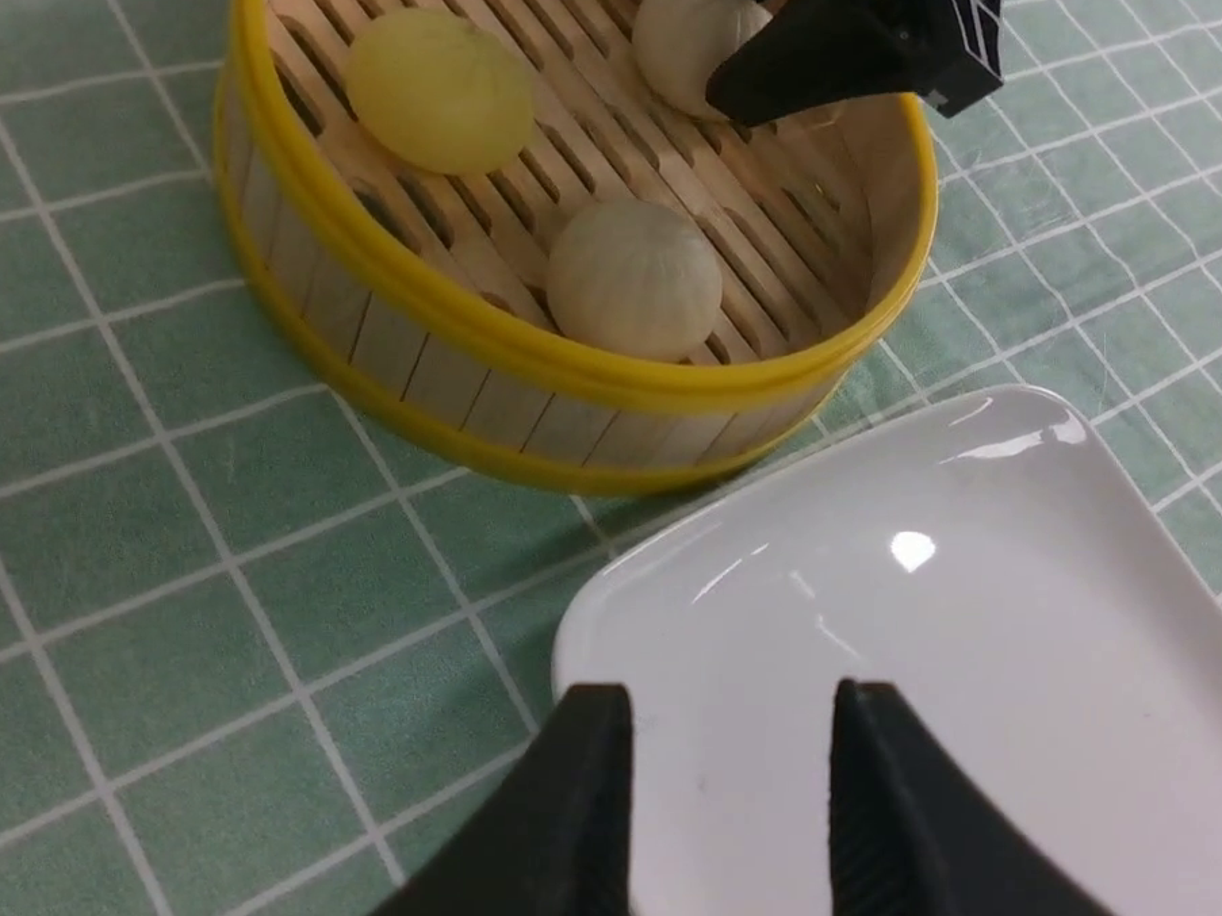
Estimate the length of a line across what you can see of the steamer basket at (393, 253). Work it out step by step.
True size ~ 22.0 cm
Edge pixels: (229, 220), (934, 220)
Apparent size = 934 - 229 = 705 px
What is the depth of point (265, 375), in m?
0.356
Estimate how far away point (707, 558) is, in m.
0.360
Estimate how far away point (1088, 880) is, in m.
0.375
